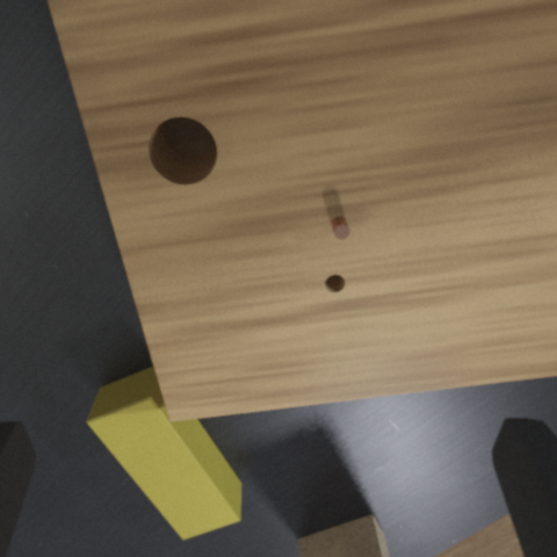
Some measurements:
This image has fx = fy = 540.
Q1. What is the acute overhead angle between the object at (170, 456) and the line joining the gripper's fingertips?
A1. 65 deg

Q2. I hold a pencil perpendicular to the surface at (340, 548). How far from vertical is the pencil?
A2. 90 deg

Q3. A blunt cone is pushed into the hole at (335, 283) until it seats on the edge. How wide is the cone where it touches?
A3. 0.7 cm

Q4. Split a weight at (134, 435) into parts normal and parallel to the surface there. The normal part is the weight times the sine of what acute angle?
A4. 90 deg

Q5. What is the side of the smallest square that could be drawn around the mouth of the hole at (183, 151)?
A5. 2.0 cm

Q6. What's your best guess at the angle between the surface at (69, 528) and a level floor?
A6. 0 deg

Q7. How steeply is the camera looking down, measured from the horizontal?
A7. 62 deg

